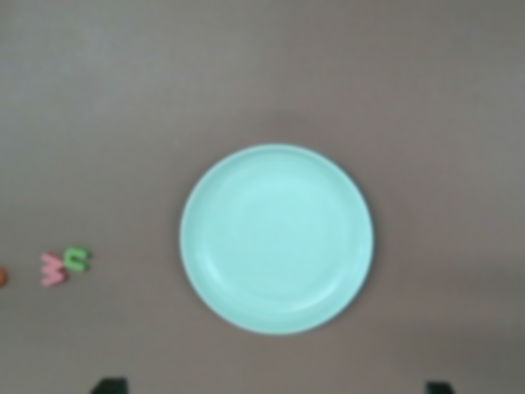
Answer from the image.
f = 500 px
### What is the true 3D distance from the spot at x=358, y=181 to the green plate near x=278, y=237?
0.103 meters

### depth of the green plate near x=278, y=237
0.539 meters

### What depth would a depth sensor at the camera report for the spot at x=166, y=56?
0.539 meters

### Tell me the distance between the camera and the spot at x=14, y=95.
0.567 meters

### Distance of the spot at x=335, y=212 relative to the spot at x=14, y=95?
0.365 meters

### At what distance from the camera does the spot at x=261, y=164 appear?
0.528 meters

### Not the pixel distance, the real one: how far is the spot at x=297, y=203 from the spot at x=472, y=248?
0.192 meters

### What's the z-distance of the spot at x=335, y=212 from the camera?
0.525 meters

